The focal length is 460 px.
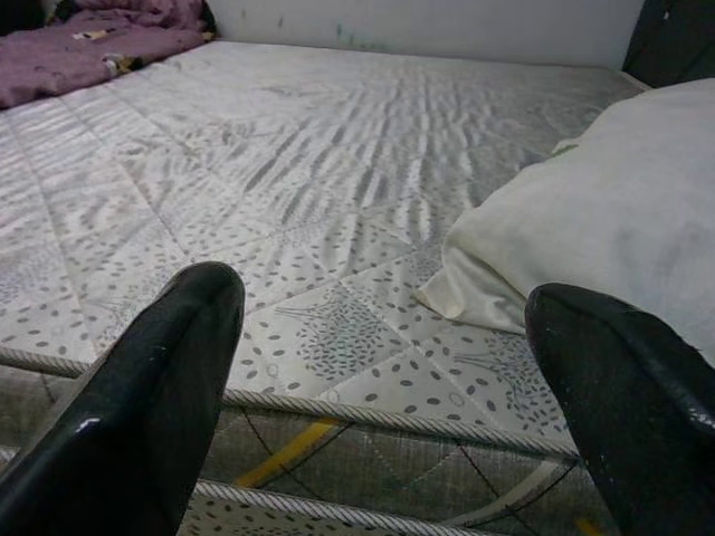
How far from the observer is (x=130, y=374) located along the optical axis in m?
0.061

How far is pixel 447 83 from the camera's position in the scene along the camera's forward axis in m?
1.105

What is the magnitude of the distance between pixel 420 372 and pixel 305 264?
0.165 meters

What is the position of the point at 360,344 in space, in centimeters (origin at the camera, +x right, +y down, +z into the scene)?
(0.1, 6.0, 35.2)

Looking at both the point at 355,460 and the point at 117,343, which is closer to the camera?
the point at 117,343

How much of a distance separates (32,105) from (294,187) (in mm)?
590

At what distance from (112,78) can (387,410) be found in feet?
3.419

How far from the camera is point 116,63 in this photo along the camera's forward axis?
1.042m

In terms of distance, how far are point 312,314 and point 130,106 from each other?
0.693 meters

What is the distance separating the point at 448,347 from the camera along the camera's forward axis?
355mm

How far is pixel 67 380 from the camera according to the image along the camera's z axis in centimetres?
31.8

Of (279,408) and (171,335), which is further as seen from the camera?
(279,408)

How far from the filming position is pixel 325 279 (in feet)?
1.375

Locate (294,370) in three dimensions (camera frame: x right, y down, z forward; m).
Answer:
(-0.047, 0.075, 0.328)

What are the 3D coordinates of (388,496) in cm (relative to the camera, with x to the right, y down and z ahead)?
(2.0, 15.3, 30.2)

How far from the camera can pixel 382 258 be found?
1.491ft

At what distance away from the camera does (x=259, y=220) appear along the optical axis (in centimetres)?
50.4

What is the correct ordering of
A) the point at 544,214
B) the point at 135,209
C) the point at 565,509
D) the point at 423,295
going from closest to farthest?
the point at 565,509, the point at 544,214, the point at 423,295, the point at 135,209

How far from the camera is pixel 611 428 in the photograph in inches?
2.85

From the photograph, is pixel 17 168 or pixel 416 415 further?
pixel 17 168

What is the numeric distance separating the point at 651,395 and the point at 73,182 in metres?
0.658

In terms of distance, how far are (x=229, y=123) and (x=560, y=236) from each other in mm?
628

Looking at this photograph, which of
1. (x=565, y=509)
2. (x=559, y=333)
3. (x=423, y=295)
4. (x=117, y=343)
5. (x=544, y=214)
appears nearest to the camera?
(x=117, y=343)
